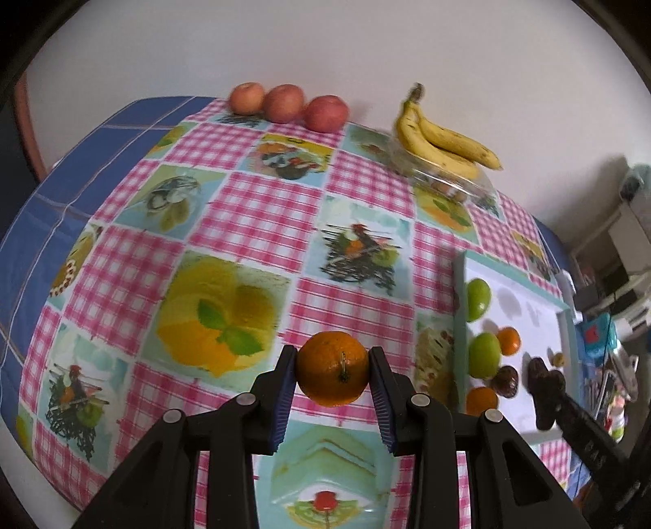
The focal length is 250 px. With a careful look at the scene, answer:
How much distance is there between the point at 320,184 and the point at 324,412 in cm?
25.7

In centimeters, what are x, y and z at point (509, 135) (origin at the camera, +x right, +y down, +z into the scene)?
(37.5, -31.5, 34.6)

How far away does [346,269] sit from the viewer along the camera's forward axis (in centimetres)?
25.4

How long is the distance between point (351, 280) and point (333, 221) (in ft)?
0.252

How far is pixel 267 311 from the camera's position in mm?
213

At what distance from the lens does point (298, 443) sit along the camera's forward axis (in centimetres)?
16.6

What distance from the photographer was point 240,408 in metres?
0.069

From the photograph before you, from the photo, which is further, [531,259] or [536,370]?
[531,259]

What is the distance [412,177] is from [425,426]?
1.196 ft

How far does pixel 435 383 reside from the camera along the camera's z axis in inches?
8.54

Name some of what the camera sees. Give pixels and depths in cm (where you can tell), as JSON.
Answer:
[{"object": "tablecloth", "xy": [261, 212], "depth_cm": 26.2}, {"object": "off-white wall", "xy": [326, 45]}]

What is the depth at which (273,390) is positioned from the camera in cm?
8.0

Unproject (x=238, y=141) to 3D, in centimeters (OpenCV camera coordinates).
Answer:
(-13.7, -21.7, 31.0)

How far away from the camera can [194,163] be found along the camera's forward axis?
0.898 ft

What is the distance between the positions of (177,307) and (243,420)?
0.556ft

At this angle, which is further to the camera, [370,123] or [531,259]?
[370,123]

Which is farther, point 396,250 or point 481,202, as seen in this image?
point 481,202

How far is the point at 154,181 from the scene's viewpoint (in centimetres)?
24.8
